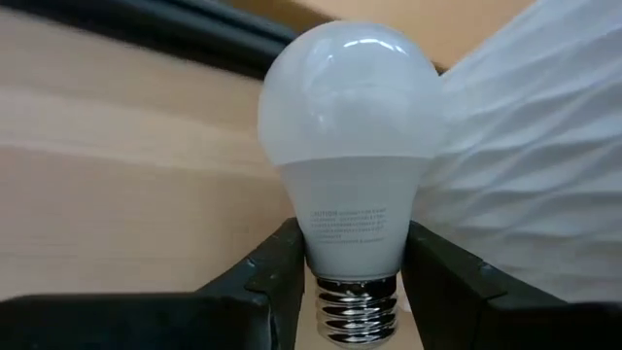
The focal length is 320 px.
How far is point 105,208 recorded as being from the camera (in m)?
0.098

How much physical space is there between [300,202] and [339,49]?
0.135 feet

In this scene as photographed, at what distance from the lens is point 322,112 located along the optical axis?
3.03 inches

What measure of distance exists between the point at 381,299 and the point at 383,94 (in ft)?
0.183

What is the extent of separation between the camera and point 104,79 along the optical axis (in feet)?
0.367

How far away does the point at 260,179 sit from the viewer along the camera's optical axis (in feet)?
0.424

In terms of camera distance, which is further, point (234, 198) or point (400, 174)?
point (234, 198)

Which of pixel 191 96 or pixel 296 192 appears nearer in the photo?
pixel 296 192

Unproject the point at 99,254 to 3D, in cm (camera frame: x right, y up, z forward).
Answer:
(-6.4, -2.3, 9.3)

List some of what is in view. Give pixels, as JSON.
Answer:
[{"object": "white rounded glass lightbulb", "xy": [352, 146]}]

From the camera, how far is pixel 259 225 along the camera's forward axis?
0.122 m

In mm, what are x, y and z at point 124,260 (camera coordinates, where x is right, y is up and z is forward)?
(-58, -25, 95)

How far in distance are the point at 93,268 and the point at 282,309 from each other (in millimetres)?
62

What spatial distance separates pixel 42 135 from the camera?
9.6 centimetres

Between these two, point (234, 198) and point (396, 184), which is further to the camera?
point (234, 198)

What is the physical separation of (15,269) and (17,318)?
6.7cm

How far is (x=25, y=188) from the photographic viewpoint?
90 millimetres

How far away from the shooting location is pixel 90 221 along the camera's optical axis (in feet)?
0.311
